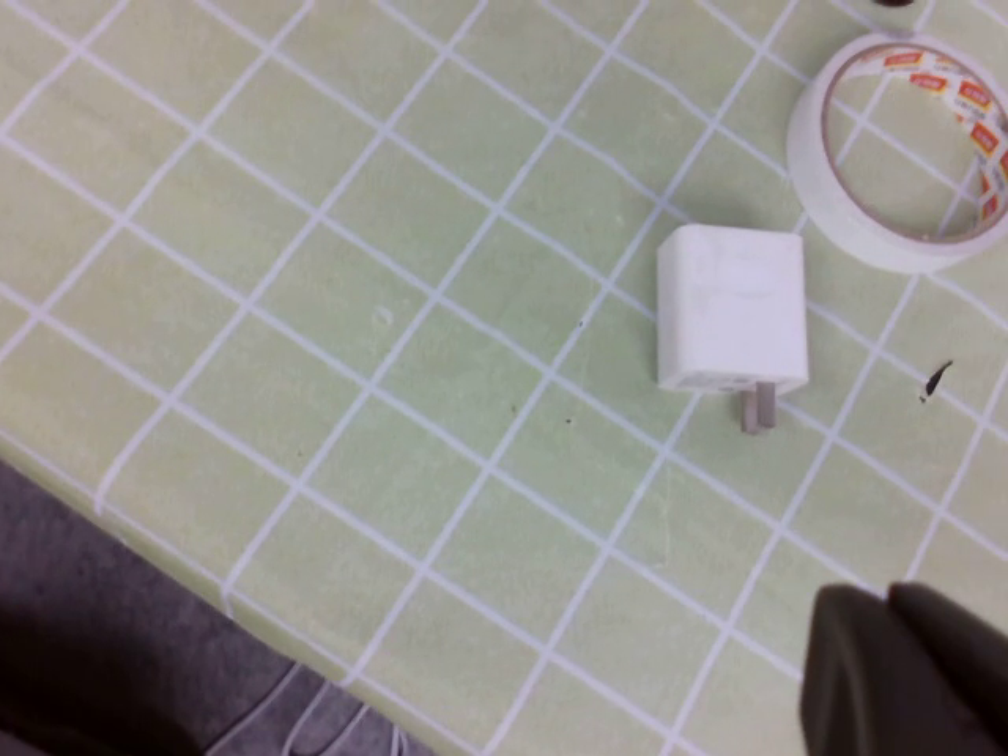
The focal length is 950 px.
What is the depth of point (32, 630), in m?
1.042
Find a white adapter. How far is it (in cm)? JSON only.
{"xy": [730, 282], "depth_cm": 34.2}
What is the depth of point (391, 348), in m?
0.345
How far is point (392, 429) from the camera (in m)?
0.339
